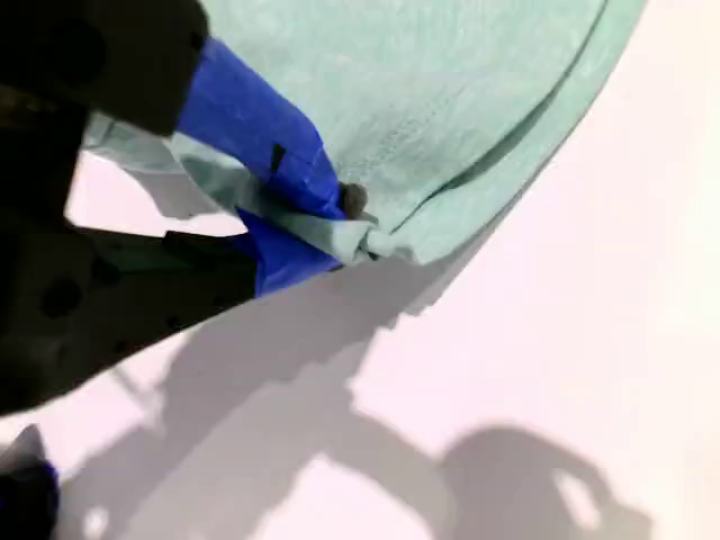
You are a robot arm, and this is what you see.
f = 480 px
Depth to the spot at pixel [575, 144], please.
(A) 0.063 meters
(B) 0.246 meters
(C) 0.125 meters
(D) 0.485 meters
C
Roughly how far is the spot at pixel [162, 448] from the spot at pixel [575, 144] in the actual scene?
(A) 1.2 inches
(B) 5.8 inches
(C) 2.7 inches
B
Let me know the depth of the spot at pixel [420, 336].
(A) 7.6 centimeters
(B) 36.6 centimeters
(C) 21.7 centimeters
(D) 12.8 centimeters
D
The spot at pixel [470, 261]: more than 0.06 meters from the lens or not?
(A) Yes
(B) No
A
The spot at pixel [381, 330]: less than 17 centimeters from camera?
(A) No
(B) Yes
B
